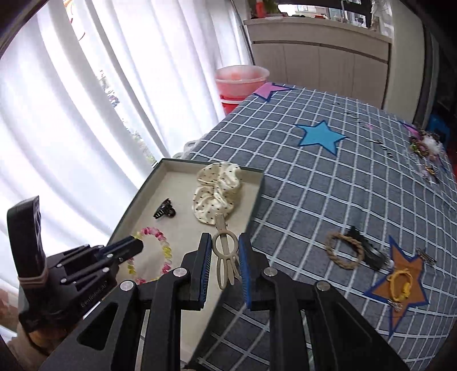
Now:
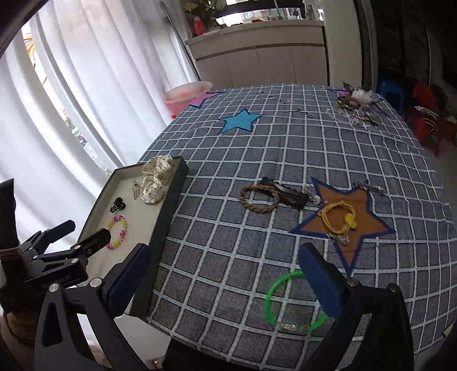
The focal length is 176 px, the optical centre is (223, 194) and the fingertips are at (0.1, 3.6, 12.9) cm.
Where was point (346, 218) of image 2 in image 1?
[405, 287]
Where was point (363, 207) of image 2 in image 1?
[416, 277]
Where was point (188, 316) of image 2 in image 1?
[249, 362]
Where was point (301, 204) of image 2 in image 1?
[378, 267]
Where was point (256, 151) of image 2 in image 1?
[343, 186]
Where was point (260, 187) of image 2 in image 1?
[349, 240]
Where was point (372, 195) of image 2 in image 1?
[425, 265]
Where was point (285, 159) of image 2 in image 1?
[371, 207]
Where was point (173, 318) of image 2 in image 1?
[231, 362]
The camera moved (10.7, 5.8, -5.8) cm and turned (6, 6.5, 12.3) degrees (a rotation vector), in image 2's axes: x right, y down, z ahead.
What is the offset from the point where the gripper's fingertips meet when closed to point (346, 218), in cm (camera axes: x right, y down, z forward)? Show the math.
In image 1: (405, 287)
Lens distortion: too large to triangulate
Depth ~ 19.4 cm
Right of the camera ~ 16.6 cm
Down from the camera ~ 3.2 cm
Offset = (right, down, depth) - fingertips = (16.6, 3.2, 19.4) - (0.1, 3.6, 12.9) = (16.5, -0.4, 6.5) cm
Is that point where the fingertips would close? no
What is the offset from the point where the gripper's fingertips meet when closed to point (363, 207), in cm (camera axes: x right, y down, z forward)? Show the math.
In image 1: (416, 277)
Lens distortion: too large to triangulate
Depth ~ 19.8 cm
Right of the camera ~ 20.6 cm
Down from the camera ~ 1.9 cm
Offset = (right, down, depth) - fingertips = (20.6, 1.9, 19.8) - (0.1, 3.6, 12.9) = (20.5, -1.7, 6.9) cm
Is that point where the fingertips would close? no
